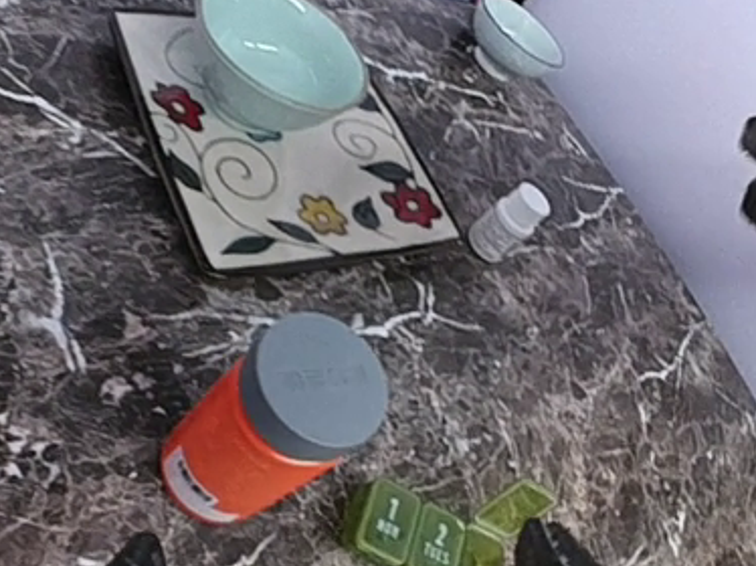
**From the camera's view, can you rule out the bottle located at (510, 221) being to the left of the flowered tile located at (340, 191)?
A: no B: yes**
B

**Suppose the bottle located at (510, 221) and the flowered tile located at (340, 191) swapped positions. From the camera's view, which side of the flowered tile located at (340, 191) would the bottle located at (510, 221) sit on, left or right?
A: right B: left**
B

